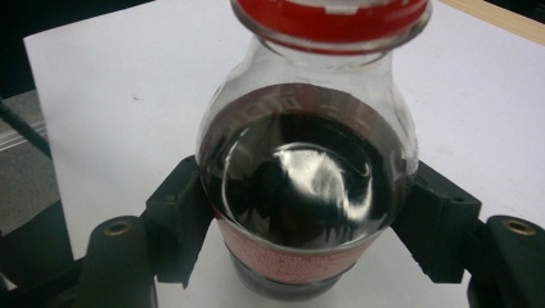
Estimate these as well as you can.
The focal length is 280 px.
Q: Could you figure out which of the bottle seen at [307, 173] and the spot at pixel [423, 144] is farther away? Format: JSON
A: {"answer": "spot at pixel [423, 144]"}
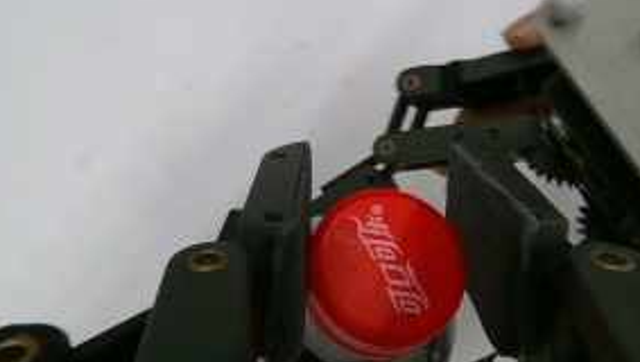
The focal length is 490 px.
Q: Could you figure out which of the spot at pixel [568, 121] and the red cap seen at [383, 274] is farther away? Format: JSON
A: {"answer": "spot at pixel [568, 121]"}
